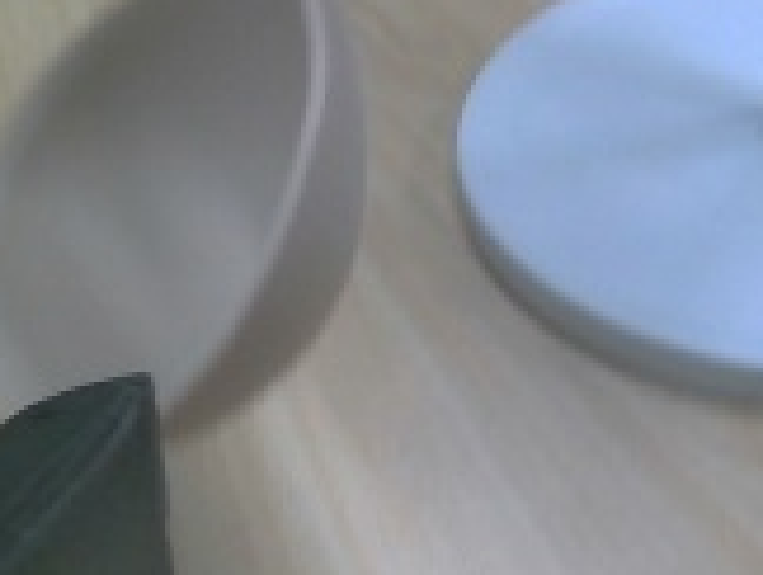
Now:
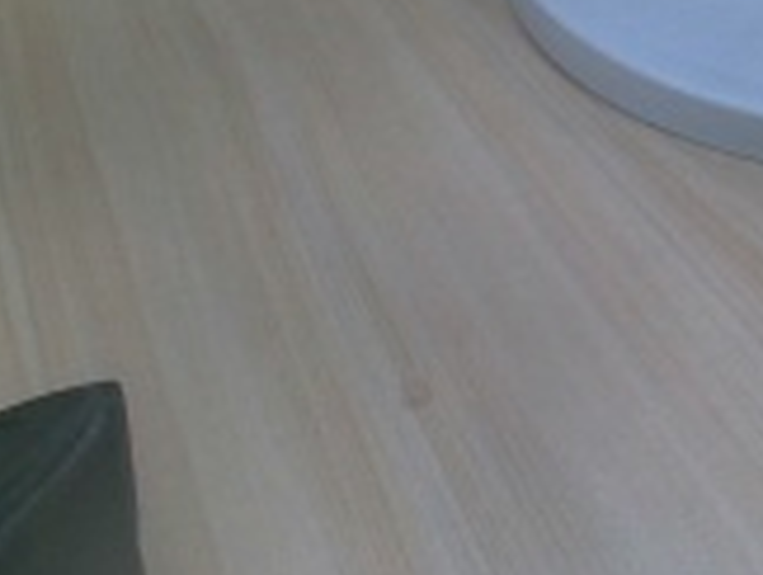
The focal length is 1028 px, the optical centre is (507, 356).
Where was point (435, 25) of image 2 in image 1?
[401, 250]
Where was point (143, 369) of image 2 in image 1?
out of view
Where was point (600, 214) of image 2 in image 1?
[551, 442]
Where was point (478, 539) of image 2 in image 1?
out of view
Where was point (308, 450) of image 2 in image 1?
out of view
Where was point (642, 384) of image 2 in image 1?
out of view
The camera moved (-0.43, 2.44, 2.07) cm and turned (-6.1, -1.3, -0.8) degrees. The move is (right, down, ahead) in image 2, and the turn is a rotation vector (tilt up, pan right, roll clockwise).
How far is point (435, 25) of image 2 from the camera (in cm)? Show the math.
Same point in image 1: (401, 250)
Lens distortion: small
Corrected for the turn = (401, 250) rotated by (6.1, 1.3, 0.8) degrees = (425, 137)
Disparity in y = 137 - 25 = 112 px
Pixels from centre = 137 - 356 = -219 px
Depth = (focal length × move down - pixels from centre × move ahead) / disparity = (1028 × 2.44 - (-219) × 2.07) / 112 = (2508.32 - (-453.33)) / 112 = 2961.65 / 112 = 26.4 cm
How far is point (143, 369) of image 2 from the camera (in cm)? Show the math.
Same point in image 1: out of view, so can't triangulate
Depth ≈ 20.1 cm
